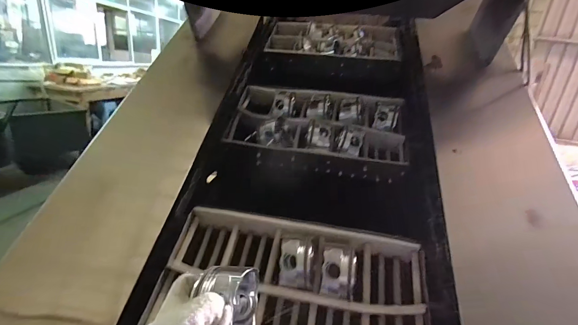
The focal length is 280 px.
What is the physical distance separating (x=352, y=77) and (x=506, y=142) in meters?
0.462

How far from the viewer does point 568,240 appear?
1.365 feet

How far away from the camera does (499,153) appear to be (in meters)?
0.550

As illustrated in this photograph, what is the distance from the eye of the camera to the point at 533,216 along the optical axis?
0.461m

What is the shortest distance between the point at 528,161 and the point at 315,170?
396 millimetres

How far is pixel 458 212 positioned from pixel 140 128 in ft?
2.199

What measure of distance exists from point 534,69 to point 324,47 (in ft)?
3.419

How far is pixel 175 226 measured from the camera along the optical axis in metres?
0.569

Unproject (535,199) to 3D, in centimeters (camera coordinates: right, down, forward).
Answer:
(40.4, 6.1, 46.2)

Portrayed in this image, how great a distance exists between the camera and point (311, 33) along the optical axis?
0.924m

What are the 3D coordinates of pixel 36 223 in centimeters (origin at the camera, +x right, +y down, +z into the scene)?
(-39.7, 9.7, 44.3)

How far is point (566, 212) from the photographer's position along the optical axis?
0.426 meters

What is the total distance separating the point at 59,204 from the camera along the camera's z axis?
464mm

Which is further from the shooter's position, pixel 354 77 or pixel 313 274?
pixel 354 77

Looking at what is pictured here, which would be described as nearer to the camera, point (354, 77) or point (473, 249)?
point (473, 249)

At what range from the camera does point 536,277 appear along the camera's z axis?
0.443 m

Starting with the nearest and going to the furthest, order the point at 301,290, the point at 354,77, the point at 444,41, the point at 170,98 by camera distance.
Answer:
the point at 301,290
the point at 170,98
the point at 444,41
the point at 354,77

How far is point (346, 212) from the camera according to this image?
25.81 inches

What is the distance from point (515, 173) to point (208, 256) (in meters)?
0.588

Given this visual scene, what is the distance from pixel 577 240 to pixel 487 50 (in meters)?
0.412

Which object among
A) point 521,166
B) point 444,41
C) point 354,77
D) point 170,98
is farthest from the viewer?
point 354,77

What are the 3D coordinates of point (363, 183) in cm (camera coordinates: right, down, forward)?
(16.9, 4.8, 64.2)

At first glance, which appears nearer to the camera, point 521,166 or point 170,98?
point 521,166
